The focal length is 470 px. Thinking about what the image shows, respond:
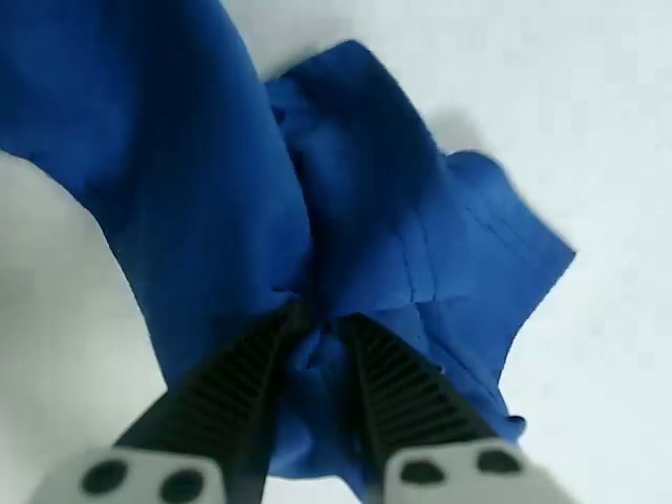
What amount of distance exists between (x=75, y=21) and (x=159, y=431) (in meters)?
0.141

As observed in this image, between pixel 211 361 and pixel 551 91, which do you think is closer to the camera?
pixel 211 361

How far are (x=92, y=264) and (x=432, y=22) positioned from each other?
166 mm

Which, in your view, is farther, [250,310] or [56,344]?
[56,344]

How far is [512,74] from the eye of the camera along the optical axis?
7.30 inches

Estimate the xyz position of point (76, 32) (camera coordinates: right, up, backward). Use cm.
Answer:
(-8.9, 7.3, -15.7)

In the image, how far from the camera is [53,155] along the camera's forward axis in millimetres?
172

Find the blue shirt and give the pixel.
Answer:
[209, 179]

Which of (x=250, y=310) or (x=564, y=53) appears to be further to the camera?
(x=564, y=53)

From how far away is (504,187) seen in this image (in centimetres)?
18.9

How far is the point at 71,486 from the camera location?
0.225 ft

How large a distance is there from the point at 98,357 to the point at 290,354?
13.4cm

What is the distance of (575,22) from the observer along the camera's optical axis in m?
0.181

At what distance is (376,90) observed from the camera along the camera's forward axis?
0.166m

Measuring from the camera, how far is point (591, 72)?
187mm

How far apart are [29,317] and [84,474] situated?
0.536 ft

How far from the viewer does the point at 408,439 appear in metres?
0.085

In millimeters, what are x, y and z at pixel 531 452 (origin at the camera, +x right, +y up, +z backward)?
(94, -101, -240)
